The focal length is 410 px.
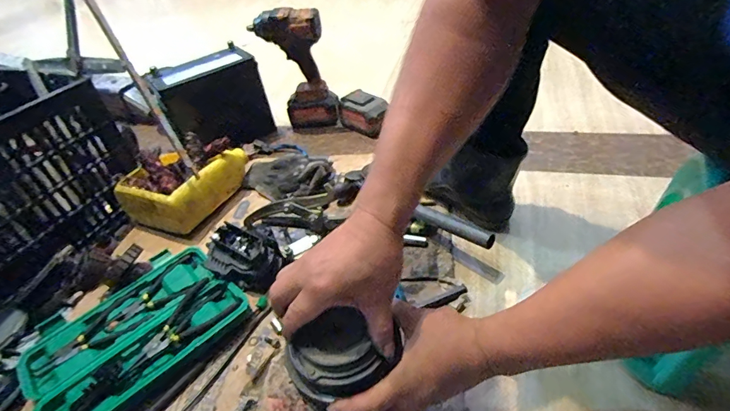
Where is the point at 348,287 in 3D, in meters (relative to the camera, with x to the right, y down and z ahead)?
(-0.014, 0.069, 0.344)

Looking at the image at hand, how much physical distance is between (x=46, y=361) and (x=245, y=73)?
698 mm

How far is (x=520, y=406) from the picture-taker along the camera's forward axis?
0.492 meters

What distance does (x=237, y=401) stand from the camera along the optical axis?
0.537m

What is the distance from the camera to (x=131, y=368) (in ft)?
1.842

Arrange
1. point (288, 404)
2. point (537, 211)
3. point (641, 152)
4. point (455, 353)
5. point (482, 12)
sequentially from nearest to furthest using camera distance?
1. point (482, 12)
2. point (455, 353)
3. point (288, 404)
4. point (537, 211)
5. point (641, 152)

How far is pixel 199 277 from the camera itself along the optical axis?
0.686 meters

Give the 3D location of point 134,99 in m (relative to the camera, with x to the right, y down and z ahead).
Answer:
(-0.701, -0.321, 1.233)

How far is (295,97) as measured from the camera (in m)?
1.069

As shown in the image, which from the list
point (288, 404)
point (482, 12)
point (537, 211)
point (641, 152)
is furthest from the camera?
point (641, 152)

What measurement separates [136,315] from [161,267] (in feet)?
0.296

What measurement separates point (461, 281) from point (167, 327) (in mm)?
447

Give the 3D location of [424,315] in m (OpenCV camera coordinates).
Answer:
(0.057, 0.107, 0.395)

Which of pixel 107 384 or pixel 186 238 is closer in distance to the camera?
pixel 107 384

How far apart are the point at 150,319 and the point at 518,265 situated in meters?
0.583

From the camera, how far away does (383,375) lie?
371mm

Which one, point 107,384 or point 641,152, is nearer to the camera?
point 107,384

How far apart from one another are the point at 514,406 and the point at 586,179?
0.469 m

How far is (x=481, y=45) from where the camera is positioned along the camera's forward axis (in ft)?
1.096

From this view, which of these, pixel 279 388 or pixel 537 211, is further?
pixel 537 211

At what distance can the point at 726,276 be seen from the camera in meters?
0.233

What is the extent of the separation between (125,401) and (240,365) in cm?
14.4

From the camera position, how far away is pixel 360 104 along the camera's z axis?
3.268 feet
